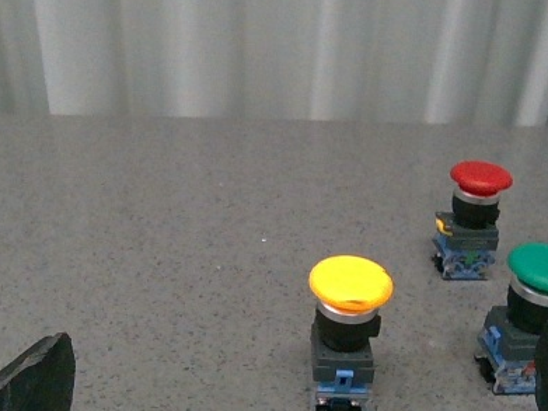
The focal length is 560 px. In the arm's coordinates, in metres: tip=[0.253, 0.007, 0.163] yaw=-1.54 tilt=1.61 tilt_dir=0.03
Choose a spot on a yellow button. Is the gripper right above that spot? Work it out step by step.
Yellow button: pixel (351, 284)
Going straight down, the gripper lands: below the image
Error right in the image ≈ 0.042 m
Error up in the image ≈ 0.136 m
Image right, in the arm's axes = (cos(yaw), sin(yaw)) = (cos(-1.54), sin(-1.54)) = (0.031, -1.000)
Image up, in the arm's axes = (-sin(yaw), cos(yaw)) = (1.000, 0.031)
Move = error right * image right + error up * image up = 0.042 * (0.031, -1.000) + 0.136 * (1.000, 0.031) = (0.137, -0.038) m
Target = tip + move = (0.253, 0.007) + (0.137, -0.038) = (0.390, -0.031) m
Distance to move = sqrt(0.137^2 + (-0.038)^2) = 0.142 m
Lined up (within 0.02 m)? 0.142 >= 0.02, so no
